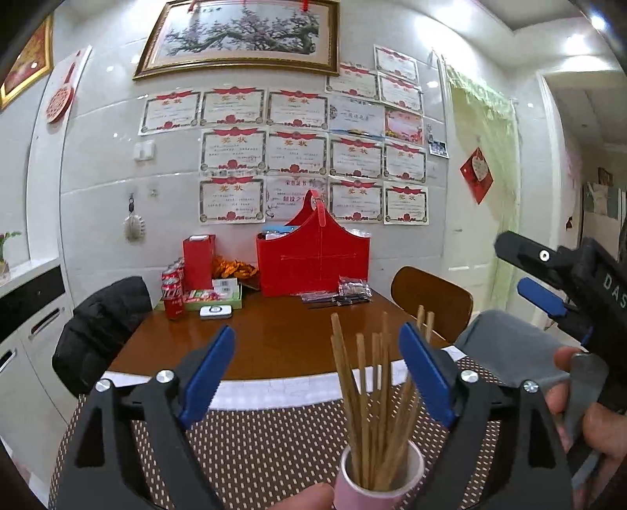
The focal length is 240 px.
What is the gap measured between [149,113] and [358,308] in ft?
3.837

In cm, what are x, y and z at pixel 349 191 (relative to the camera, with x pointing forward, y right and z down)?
(103.4, 15.0, -31.4)

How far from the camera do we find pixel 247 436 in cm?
28.4

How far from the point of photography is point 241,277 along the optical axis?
0.858 metres

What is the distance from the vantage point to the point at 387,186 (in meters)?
1.076

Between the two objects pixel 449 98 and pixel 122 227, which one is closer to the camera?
pixel 122 227

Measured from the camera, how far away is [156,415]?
5.1 cm

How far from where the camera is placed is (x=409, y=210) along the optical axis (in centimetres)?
113.8

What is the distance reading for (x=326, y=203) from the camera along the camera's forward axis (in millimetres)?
1018

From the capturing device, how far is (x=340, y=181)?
101.2cm

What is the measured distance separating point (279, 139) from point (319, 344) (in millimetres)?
801

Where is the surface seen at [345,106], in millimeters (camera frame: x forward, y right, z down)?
(930, 135, -708)

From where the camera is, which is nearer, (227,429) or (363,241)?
(227,429)

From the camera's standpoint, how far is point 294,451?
26.6cm

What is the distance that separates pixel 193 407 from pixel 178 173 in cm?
100.3

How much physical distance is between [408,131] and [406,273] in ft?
2.369
